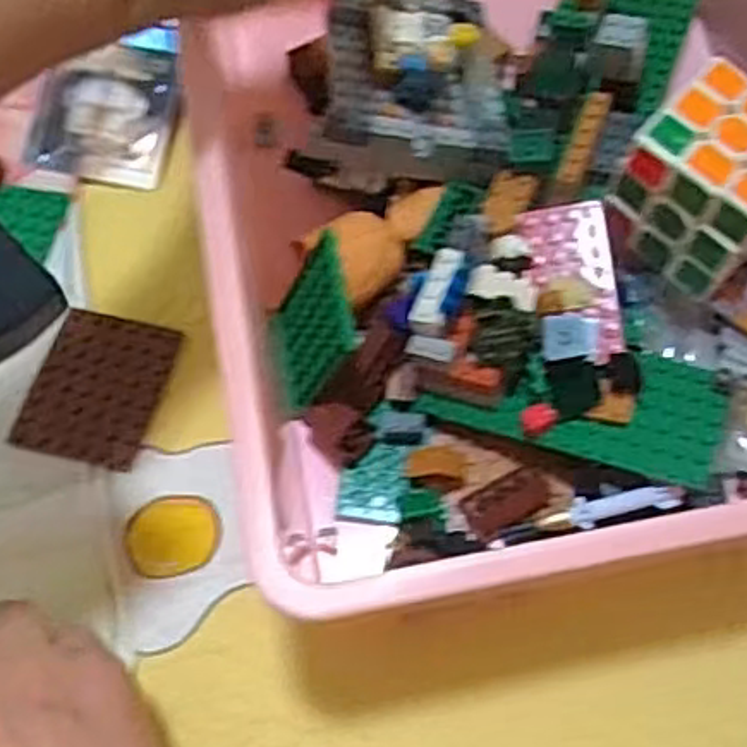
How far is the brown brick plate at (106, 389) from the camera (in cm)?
40.5
